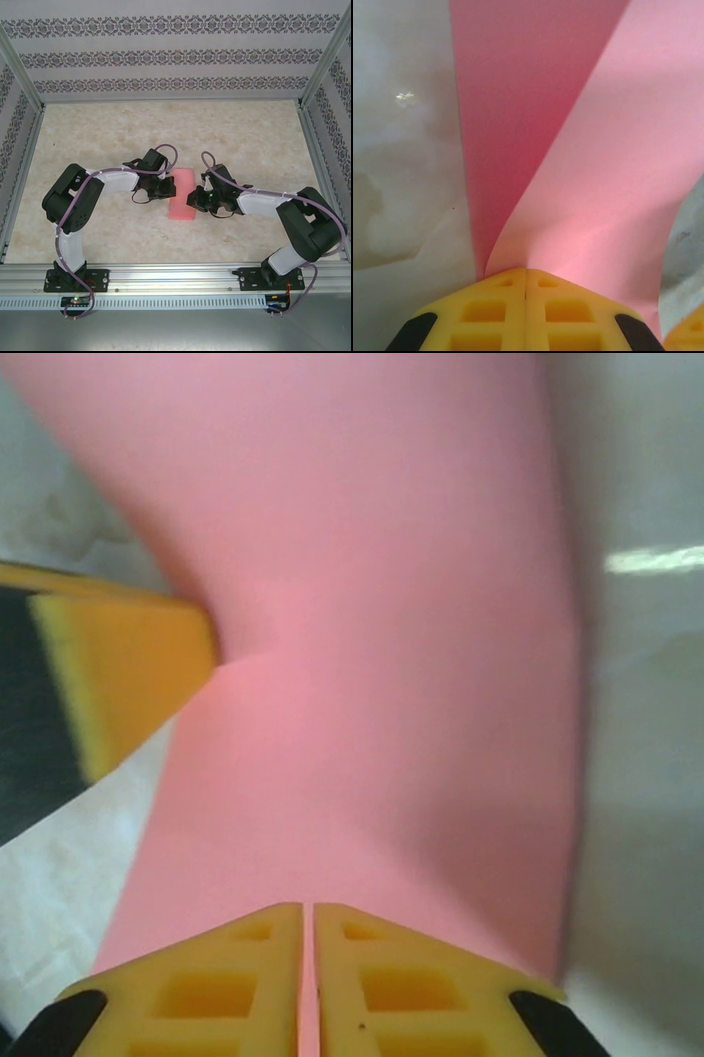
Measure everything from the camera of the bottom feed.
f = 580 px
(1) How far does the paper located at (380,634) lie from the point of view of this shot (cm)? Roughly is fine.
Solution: Around 10cm.
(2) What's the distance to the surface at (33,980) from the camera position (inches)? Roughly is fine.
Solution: That's 11in.
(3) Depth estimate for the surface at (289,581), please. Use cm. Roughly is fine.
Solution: Depth: 11cm.
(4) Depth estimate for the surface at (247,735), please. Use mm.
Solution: I'd estimate 129mm.
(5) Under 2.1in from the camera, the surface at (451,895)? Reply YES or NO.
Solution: NO.
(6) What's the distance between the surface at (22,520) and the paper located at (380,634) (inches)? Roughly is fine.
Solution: About 6in apart.
